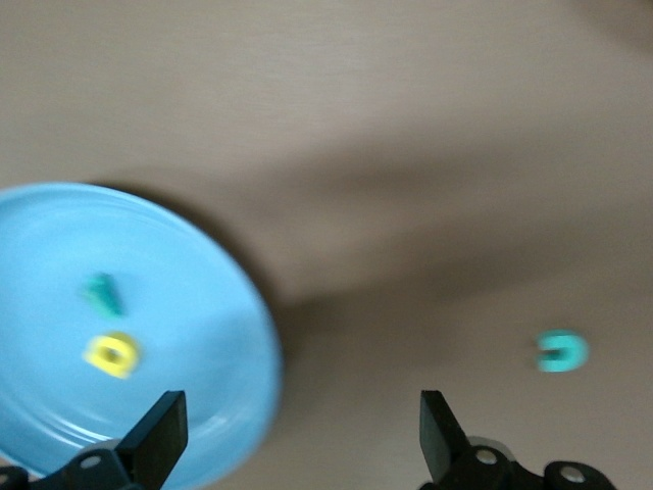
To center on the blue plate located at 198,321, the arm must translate left.
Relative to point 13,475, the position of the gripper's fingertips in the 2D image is higher.
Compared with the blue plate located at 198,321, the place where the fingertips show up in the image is lower.
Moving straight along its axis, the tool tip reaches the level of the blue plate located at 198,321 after 6.3cm.
